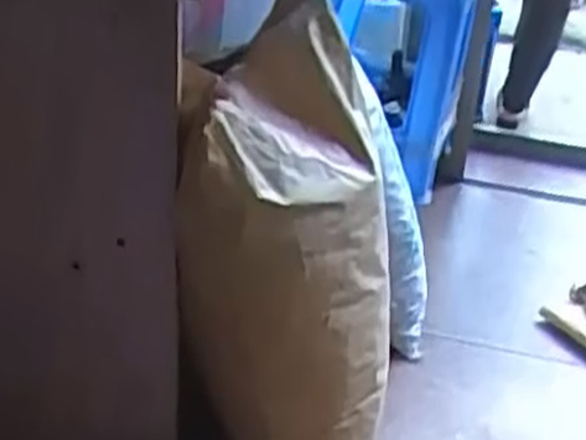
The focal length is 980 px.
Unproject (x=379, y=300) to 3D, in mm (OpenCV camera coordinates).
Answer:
(120, 112, 1352)

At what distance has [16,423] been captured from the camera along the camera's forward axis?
4.572ft

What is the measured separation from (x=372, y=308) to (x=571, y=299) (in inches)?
26.05

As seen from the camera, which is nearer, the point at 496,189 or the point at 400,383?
the point at 400,383

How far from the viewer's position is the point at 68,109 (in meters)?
1.10

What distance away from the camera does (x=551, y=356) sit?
1758 mm

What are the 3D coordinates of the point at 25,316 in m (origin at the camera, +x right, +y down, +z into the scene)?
(-0.367, 0.133, 1.335)

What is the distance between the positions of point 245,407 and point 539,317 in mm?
763

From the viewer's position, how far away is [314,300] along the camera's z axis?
1208 mm

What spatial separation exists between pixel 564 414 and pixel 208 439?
625 mm

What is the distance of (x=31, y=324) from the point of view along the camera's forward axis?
1.34 m

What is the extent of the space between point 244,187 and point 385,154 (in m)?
0.57

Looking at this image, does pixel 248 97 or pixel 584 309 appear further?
pixel 584 309

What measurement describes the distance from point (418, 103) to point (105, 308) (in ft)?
4.15

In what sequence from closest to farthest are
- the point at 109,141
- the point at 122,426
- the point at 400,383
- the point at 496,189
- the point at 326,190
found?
the point at 109,141 → the point at 326,190 → the point at 122,426 → the point at 400,383 → the point at 496,189

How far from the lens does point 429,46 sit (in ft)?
7.45

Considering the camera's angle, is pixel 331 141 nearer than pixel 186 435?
Yes

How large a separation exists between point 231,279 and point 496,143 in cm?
135.1

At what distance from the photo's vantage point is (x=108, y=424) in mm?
1379

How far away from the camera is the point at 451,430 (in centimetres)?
152.6

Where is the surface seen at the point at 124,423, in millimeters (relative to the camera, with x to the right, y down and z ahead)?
(-237, 286, 1368)

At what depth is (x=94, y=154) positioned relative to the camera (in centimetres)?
113.5

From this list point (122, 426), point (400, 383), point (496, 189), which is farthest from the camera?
point (496, 189)
